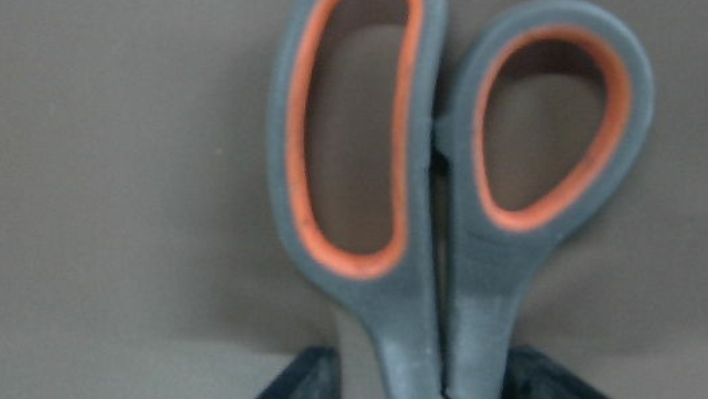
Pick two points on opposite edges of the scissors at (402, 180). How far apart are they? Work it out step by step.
Actual size ≈ 6.9 cm
Endpoints: (268, 112), (548, 255)
Size in the image = √((548 - 268)² + (255 - 112)²) = 314 px
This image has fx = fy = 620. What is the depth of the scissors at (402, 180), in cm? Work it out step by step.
Distance = focal length · actual size / size in the image = 620 · 6.9 / 314 = 13.6 cm
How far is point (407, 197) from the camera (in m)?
0.134
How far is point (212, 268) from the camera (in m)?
0.144
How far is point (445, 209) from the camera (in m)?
0.137
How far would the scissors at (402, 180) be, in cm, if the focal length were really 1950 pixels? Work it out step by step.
Distance = focal length · actual size / size in the image = 1950 · 6.9 / 314 = 42.9 cm
